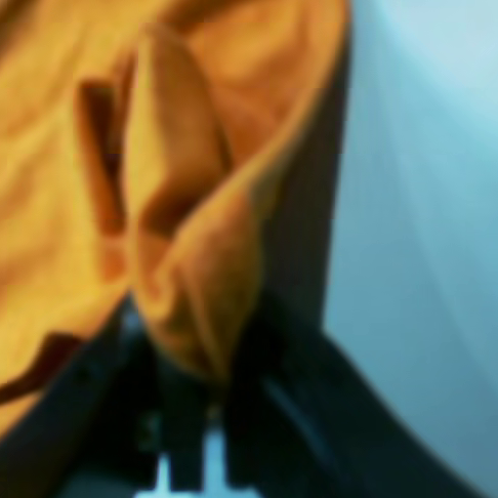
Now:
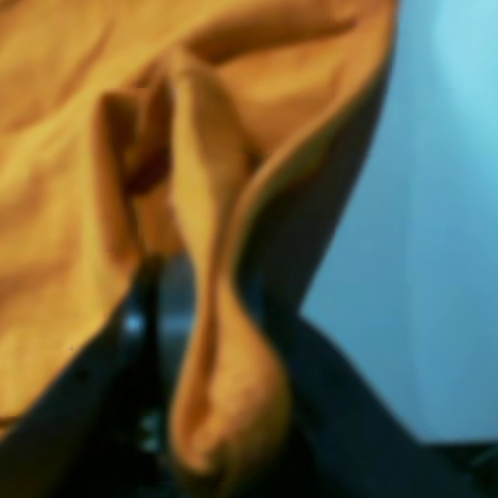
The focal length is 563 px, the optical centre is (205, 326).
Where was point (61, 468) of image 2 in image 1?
on the gripper
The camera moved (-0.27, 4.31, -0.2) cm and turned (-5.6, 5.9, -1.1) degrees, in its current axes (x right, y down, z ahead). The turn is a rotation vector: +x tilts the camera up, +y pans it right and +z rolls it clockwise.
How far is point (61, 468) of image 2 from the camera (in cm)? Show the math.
Match in image 1: it moves with the camera, so can't triangulate
Depth by eye ~ 6.5 cm
